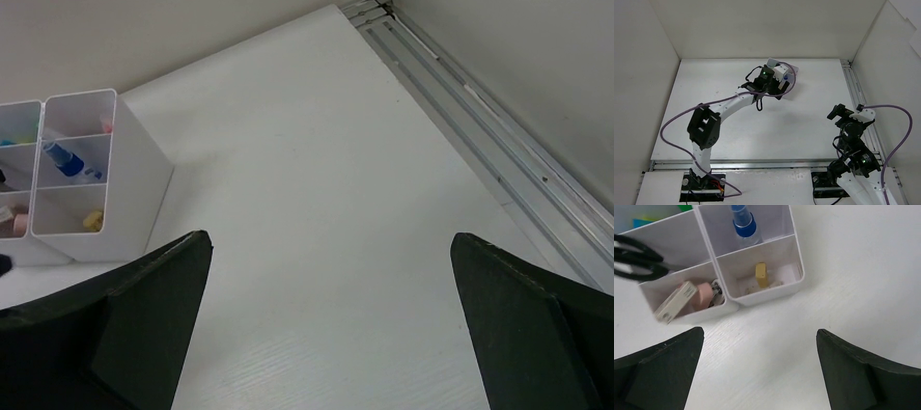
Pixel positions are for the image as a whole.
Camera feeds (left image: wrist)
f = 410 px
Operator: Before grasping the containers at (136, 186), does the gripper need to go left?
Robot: Yes
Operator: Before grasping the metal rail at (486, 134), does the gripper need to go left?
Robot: No
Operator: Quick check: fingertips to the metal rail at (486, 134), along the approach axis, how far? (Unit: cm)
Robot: 28.9
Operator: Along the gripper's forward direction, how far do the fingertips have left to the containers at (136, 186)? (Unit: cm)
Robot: 21.8
